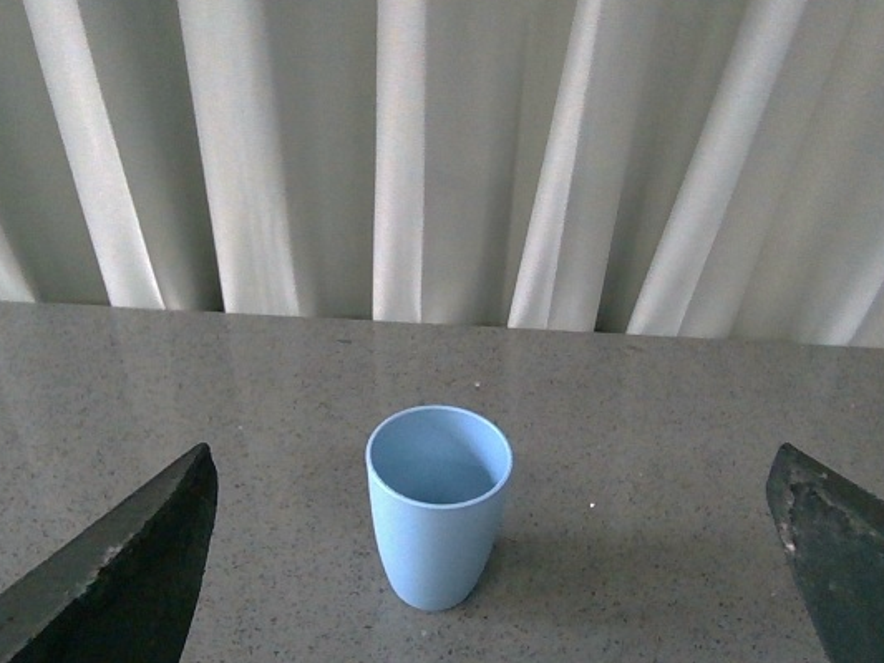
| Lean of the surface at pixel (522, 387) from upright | 90° |
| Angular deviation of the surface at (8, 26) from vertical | 3° |
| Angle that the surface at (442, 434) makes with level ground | 85° |
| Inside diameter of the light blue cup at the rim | 7 centimeters |
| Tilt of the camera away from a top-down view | 58° |
